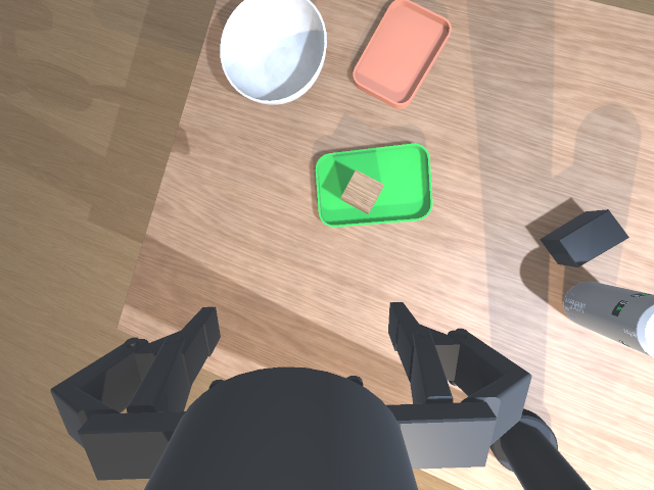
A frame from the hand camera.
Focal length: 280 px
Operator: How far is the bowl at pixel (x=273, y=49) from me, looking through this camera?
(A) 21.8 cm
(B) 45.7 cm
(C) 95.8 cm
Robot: (B)
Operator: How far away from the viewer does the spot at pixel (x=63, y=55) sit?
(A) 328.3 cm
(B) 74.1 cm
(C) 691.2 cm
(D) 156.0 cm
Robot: (D)
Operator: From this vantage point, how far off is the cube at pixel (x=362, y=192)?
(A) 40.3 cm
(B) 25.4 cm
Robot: (A)
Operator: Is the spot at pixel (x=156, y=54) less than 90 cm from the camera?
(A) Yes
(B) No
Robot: (B)
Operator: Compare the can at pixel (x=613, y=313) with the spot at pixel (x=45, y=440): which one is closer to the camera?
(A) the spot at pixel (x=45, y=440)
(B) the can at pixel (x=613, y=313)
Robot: (B)
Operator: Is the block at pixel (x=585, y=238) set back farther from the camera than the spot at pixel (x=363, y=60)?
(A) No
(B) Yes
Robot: (A)
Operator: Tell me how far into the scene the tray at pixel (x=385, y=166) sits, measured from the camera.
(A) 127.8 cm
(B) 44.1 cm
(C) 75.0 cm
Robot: (B)
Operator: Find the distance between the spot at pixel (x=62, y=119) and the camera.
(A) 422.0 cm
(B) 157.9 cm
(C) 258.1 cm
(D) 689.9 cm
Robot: (B)
